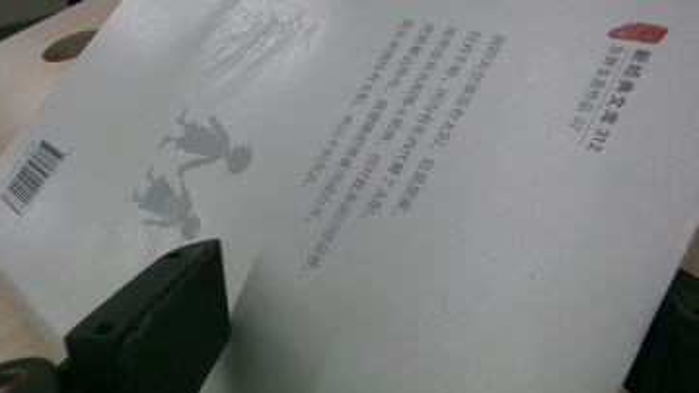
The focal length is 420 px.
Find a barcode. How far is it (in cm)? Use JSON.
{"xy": [47, 156], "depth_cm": 16.2}
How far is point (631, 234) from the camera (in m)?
0.07
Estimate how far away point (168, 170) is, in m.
0.12
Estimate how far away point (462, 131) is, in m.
0.10
